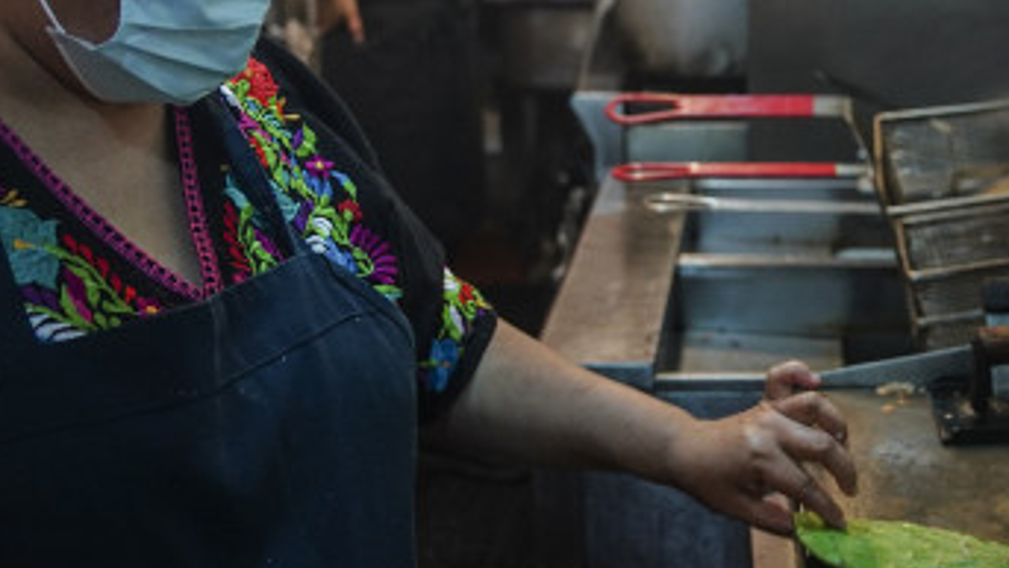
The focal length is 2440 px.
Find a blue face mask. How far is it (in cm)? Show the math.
Pixel: (166, 19)
Opposite edges: (45, 16), (263, 16)
Span in the image = 263 - 45 = 218 px
Actual span: about 12.4 cm
Depth = focal length * actual span / span in the image = 2440 * 12.4 / 218 = 138.8 cm
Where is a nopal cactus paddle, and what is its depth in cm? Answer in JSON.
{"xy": [919, 557], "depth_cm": 167.2}
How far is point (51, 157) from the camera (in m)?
1.407
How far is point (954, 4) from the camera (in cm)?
305.9
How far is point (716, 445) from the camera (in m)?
1.674
